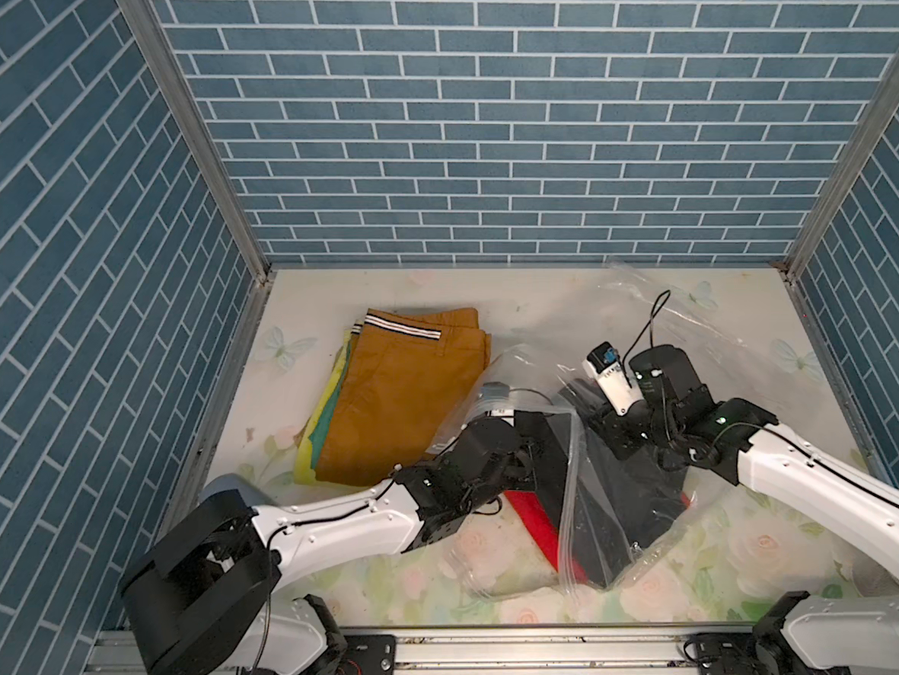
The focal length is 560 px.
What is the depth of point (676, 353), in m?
0.641
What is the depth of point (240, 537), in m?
0.469
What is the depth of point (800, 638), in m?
0.625
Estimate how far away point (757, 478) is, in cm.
55.8
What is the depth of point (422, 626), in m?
0.785
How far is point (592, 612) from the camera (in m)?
0.798
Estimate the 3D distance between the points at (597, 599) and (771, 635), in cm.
23.6
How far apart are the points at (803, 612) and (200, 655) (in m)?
0.617
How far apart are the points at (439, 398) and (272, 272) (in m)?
0.581
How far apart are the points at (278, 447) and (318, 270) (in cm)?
43.2
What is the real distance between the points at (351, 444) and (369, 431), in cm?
3.3
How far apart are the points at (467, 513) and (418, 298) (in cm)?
61.2
